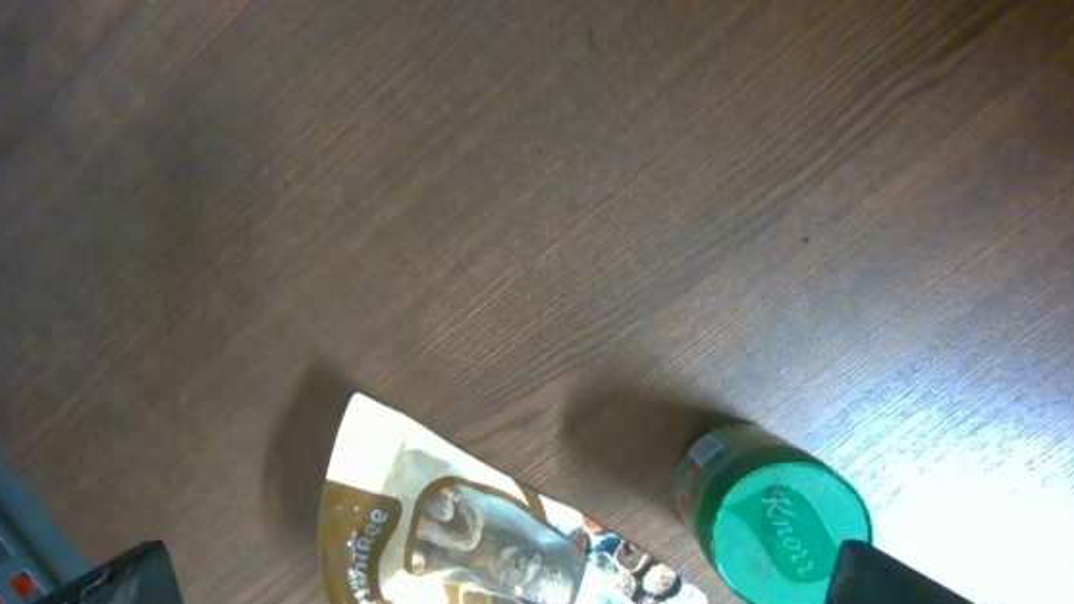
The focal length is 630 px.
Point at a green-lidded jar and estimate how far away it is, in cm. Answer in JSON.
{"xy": [774, 510], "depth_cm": 25.4}
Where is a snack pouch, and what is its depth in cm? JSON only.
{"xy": [452, 550], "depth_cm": 31.3}
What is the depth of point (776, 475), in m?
0.25
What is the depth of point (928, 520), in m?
0.33
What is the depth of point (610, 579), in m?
0.33
